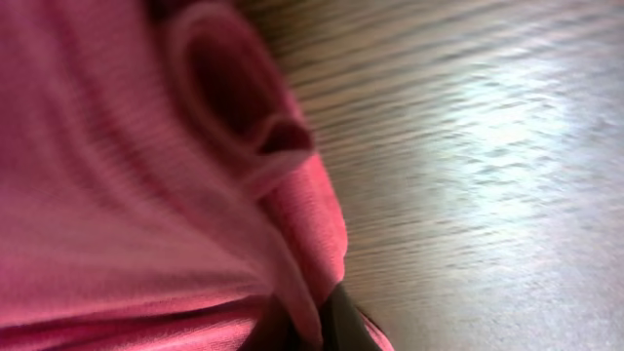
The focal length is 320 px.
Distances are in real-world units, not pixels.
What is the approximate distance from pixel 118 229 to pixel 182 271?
0.021 metres

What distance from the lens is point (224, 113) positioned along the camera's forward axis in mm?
62

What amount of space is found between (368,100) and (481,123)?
0.078 feet

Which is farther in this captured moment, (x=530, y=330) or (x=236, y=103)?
(x=530, y=330)

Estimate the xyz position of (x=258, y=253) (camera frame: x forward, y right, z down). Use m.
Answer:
(0.076, -0.012, 0.019)

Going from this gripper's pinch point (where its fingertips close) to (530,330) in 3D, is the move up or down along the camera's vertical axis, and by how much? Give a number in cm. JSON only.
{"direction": "down", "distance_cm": 2.3}

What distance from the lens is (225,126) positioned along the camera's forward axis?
2.49 inches

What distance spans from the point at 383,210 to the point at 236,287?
0.048 meters

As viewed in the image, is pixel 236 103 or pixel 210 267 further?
pixel 210 267

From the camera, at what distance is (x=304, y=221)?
76 mm

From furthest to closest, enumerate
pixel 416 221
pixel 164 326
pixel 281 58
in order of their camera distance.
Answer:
pixel 164 326 > pixel 416 221 > pixel 281 58

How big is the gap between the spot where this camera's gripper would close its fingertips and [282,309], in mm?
27

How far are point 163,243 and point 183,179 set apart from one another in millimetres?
22

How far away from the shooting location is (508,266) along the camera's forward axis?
93 mm

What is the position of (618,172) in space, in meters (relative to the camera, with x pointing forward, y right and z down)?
(0.071, 0.070, -0.001)

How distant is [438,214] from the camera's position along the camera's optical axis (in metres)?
0.080

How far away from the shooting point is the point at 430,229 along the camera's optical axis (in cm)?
8.3

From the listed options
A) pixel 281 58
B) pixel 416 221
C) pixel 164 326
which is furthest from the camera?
pixel 164 326

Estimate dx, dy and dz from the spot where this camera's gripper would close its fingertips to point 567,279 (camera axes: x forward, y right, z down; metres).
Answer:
(0.002, 0.080, -0.002)

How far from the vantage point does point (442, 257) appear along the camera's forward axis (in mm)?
91

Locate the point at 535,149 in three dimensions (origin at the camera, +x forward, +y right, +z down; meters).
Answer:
(0.067, 0.049, -0.005)

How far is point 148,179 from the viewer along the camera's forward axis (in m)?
0.065

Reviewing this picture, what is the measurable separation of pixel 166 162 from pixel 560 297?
126 mm

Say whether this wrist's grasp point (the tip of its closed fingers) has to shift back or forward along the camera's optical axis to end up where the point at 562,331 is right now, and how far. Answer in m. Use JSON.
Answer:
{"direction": "forward", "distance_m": 0.023}

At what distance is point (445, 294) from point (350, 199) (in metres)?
0.054

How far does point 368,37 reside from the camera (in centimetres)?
5.4

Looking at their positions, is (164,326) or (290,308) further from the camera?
(164,326)
